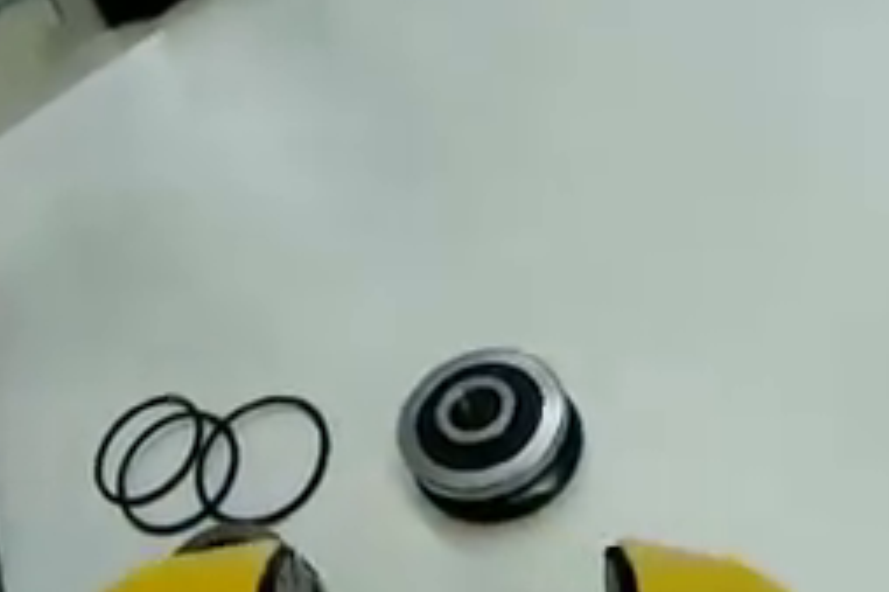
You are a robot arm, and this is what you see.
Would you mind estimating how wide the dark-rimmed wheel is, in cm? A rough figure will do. 4 cm
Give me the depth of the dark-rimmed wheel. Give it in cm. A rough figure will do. 16 cm
